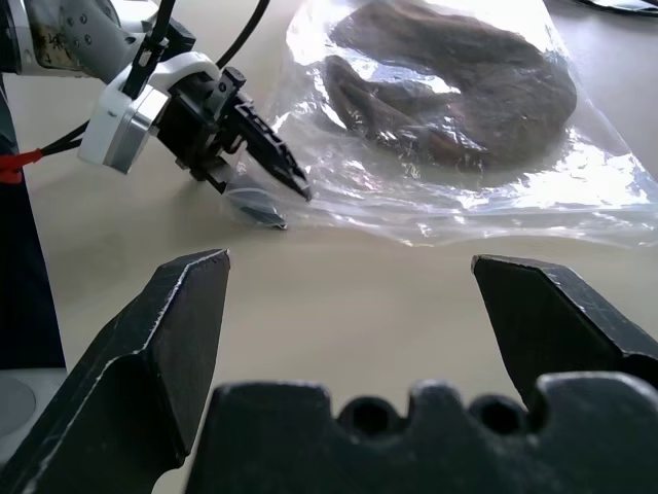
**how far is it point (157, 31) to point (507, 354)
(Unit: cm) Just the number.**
22.5

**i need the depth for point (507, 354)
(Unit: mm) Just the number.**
87

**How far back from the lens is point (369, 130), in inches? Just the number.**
12.2

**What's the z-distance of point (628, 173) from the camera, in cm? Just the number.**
28.4

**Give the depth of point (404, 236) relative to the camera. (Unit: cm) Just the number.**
25.7

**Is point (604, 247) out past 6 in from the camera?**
yes

